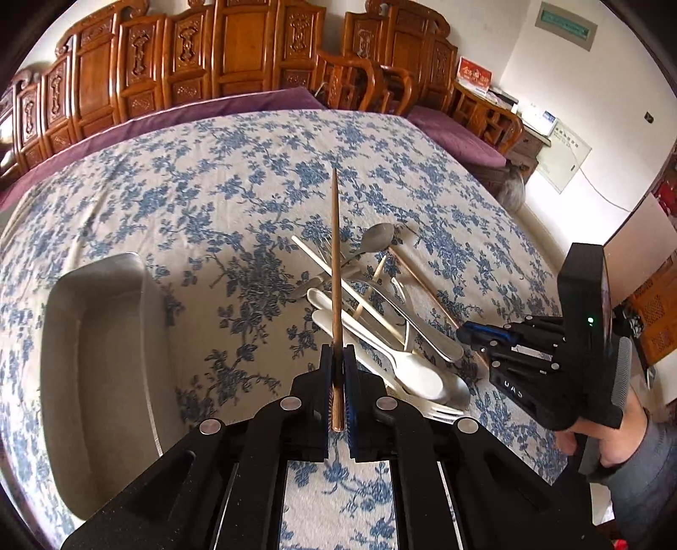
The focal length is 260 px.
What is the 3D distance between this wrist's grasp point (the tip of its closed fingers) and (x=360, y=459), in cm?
6.9

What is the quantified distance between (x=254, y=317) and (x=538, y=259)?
459 mm

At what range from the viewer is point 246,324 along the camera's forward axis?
0.21 meters

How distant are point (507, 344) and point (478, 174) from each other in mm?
1014

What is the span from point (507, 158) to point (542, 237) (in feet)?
2.19

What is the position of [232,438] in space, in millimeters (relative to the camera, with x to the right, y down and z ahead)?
(-33, 46, 66)

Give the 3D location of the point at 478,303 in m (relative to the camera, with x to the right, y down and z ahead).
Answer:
(0.163, 0.018, 0.273)

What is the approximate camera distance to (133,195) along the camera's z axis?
27.1 cm

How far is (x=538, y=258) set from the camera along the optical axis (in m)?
0.36

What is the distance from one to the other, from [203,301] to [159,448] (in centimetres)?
14.0

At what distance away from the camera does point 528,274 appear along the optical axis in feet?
1.08

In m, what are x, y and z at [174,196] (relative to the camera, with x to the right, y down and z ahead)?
(-0.215, -0.120, 0.279)

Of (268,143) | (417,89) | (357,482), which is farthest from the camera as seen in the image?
(417,89)

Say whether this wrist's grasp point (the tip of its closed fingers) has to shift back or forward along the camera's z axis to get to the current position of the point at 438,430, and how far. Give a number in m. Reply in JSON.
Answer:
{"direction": "back", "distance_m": 0.061}

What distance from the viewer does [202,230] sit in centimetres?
25.7

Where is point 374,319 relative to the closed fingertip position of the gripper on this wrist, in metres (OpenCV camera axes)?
(0.033, -0.007, 0.102)

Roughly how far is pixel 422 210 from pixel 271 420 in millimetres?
348

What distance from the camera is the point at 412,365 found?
7.55 inches

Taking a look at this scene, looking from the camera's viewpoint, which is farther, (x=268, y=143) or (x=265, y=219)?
(x=268, y=143)

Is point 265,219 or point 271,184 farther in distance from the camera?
point 271,184

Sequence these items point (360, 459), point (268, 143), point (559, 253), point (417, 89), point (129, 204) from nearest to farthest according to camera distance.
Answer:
point (360, 459) < point (129, 204) < point (268, 143) < point (417, 89) < point (559, 253)

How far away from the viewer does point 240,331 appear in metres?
0.21

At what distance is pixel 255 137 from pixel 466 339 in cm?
44.6

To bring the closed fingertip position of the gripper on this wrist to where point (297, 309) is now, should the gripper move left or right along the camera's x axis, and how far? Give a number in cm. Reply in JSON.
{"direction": "left", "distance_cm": 3.6}

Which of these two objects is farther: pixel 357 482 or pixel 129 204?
pixel 129 204

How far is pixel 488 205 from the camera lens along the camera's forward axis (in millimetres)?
409

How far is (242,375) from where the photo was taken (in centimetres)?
18.7
